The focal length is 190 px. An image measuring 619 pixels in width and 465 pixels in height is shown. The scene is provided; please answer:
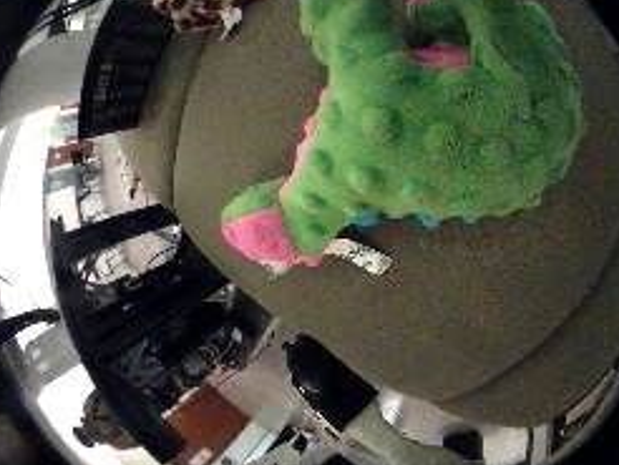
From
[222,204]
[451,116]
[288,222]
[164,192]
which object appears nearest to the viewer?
[451,116]

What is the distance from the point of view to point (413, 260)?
0.139 m

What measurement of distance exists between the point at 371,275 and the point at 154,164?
1.348 ft

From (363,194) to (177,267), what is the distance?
2.345 ft

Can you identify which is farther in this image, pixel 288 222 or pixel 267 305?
pixel 267 305

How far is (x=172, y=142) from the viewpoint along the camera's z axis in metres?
0.246

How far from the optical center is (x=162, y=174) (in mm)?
288

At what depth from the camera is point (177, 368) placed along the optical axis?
15.03 inches

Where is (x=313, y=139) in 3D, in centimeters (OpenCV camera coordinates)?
(0.1, -4.0, 7.6)

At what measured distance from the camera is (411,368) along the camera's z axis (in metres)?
0.175

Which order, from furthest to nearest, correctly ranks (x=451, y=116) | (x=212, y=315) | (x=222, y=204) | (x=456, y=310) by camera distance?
(x=212, y=315)
(x=222, y=204)
(x=456, y=310)
(x=451, y=116)

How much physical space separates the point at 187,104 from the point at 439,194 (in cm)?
30.8

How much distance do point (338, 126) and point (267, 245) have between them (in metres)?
0.075

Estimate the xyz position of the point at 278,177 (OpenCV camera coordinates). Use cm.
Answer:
(-2.9, -5.1, 17.0)

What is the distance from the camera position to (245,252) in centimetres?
12.7

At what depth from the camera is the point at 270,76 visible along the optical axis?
139mm

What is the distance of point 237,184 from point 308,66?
0.136 m

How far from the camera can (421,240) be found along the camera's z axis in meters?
0.131

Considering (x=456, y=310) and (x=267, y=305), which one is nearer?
(x=456, y=310)

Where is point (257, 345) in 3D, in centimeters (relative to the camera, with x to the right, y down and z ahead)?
(-16.3, 35.6, 54.0)

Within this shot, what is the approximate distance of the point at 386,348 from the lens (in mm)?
180

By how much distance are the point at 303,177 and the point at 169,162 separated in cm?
30.8
